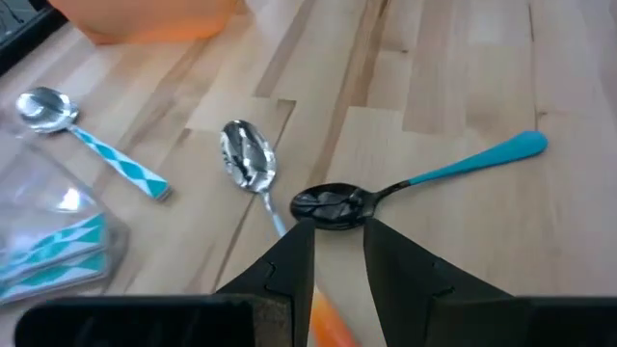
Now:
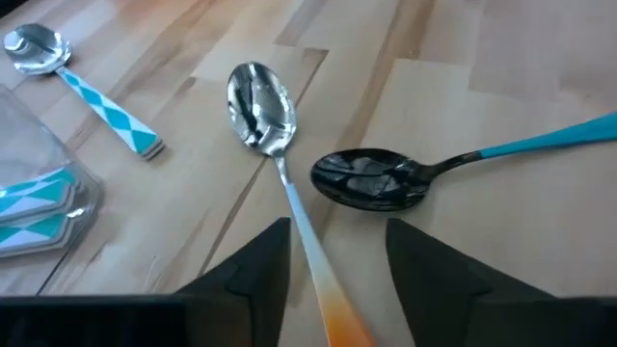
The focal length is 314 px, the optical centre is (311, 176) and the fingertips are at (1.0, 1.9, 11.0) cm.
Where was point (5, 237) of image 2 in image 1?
[62, 273]
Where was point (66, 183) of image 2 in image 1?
[103, 228]
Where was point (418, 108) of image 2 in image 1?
[366, 147]
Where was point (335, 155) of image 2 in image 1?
[306, 193]
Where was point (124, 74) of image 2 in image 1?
[128, 128]
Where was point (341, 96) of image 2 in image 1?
[309, 141]
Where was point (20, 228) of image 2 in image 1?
[73, 266]
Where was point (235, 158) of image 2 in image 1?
[231, 196]
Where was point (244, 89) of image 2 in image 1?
[235, 146]
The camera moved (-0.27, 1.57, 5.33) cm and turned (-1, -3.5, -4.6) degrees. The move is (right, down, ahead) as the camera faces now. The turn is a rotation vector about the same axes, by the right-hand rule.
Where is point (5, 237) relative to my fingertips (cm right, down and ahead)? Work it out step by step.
Same point in image 1: (62, 273)
Lens distortion: small
With the camera's turn undone = (62, 273) rotated by (1, 3.5, 4.6) degrees = (87, 244)
Shift in x = 87 − 5 = 82 px
Pixels from centre = 87 − 311 = -224 px
Depth = (focal length × move right − pixels from centre × move ahead) / shift = (314 × (-0.27) − (-224) × 5.33) / 82 = (-84.78 − (-1193.92)) / 82 = 1109.14 / 82 = 13.5 cm
Right of the camera ≈ -13.3 cm
Down from the camera ≈ 2.7 cm
From the fingertips = (right, down, depth) − fingertips = (-13.3, 2.7, 13.5) − (1.0, 1.9, 11.0) = (-14.3, 0.8, 2.5) cm
Is that point where the fingertips would close? no
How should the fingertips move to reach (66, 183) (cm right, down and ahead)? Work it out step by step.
Same point in image 1: (103, 228)
Lens distortion: small
With the camera's turn undone = (103, 228) rotated by (1, 3.5, 4.6) degrees = (127, 205)
Shift in x = 127 − 66 = 61 px
Pixels from centre = 127 − 311 = -184 px
Depth = (focal length × move right − pixels from centre × move ahead) / shift = (314 × (-0.27) − (-184) × 5.33) / 61 = (-84.78 − (-980.72)) / 61 = 895.94 / 61 = 14.7 cm
Right of the camera ≈ -11.7 cm
Down from the camera ≈ 0.3 cm
From the fingertips = (right, down, depth) − fingertips = (-11.7, 0.3, 14.7) − (1.0, 1.9, 11.0) = (-12.7, -1.6, 3.7) cm
Is that point where the fingertips would close? no
